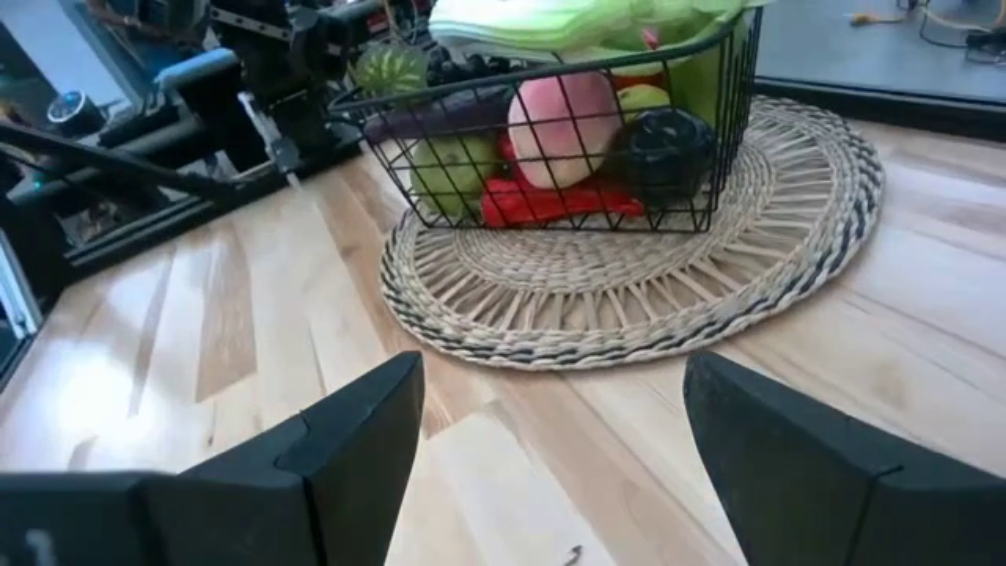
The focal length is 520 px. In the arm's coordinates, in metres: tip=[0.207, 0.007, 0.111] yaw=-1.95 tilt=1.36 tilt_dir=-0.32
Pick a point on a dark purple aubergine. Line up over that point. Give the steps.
Dark purple aubergine: at (469, 110)
Spot straight below the gripper: below the image
Error right in the image ~ -0.040 m
Error up in the image ~ 0.301 m
Image right, in the arm's axes = (cos(yaw), sin(yaw)) = (cos(-1.95), sin(-1.95)) = (-0.370, -0.929)
Image up, in the arm's axes = (-sin(yaw), cos(yaw)) = (0.929, -0.370)
Move = error right * image right + error up * image up = -0.040 * (-0.370, -0.929) + 0.301 * (0.929, -0.370) = (0.294, -0.074) m
Goal = tip + move = (0.207, 0.007) + (0.294, -0.074) = (0.501, -0.067) m
Length of the move = sqrt(0.294**2 + (-0.074)**2) = 0.303 m
Lined up already (within 0.02 m)? 0.303 >= 0.02, so no
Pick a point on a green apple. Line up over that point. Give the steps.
Green apple: at (448, 178)
Spot straight below the gripper: below the image
Error right in the image ~ -0.074 m
Error up in the image ~ 0.301 m
Image right, in the arm's axes = (cos(yaw), sin(yaw)) = (cos(-1.95), sin(-1.95)) = (-0.370, -0.929)
Image up, in the arm's axes = (-sin(yaw), cos(yaw)) = (0.929, -0.370)
Move = error right * image right + error up * image up = -0.074 * (-0.370, -0.929) + 0.301 * (0.929, -0.370) = (0.307, -0.043) m
Goal = tip + move = (0.207, 0.007) + (0.307, -0.043) = (0.514, -0.036) m
Length of the move = sqrt(0.307**2 + (-0.043)**2) = 0.310 m
Lined up already (within 0.02 m)? 0.310 >= 0.02, so no
